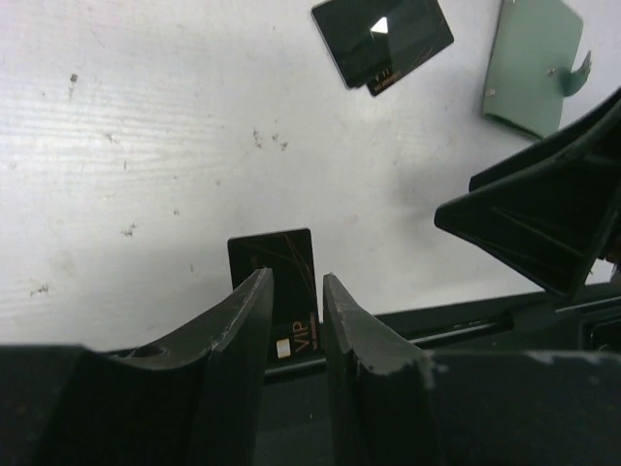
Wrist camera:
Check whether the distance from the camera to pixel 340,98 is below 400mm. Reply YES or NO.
YES
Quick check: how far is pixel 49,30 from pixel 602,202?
265mm
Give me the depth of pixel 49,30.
184mm
